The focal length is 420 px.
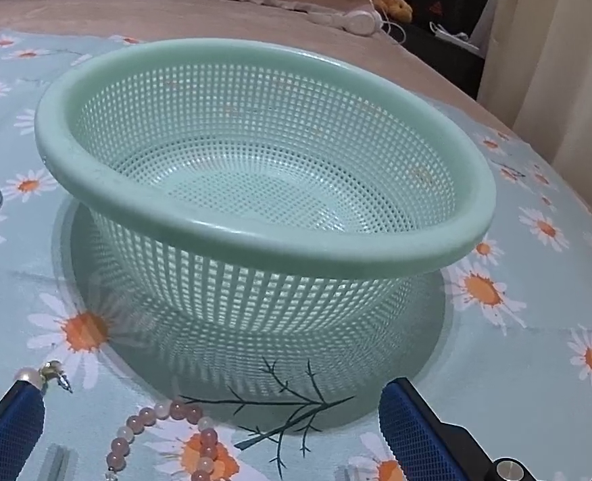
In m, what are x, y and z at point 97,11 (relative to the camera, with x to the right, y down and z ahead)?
(-0.366, -0.469, 0.671)

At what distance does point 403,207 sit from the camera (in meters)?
0.24

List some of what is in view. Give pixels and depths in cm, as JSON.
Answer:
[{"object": "empty basket", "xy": [267, 230], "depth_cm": 10.4}]

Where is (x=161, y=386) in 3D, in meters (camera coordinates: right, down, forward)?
(-0.051, 0.057, 0.148)

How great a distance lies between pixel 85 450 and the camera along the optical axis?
0.12 meters

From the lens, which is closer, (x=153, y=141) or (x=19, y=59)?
(x=153, y=141)

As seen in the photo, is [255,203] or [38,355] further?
[255,203]

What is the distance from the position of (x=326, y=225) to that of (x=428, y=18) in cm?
171.5

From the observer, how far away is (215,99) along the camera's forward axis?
25.9 cm

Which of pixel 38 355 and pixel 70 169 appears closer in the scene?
pixel 70 169

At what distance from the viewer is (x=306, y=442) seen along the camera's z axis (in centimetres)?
14.6

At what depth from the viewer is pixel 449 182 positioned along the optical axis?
0.644 feet

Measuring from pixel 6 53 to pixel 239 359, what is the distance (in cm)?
47.7

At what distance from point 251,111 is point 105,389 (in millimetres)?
200

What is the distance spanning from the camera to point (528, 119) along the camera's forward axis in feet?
4.12

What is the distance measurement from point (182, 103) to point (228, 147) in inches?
1.79

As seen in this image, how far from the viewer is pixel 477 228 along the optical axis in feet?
0.45

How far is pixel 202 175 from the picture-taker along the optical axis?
0.26 metres
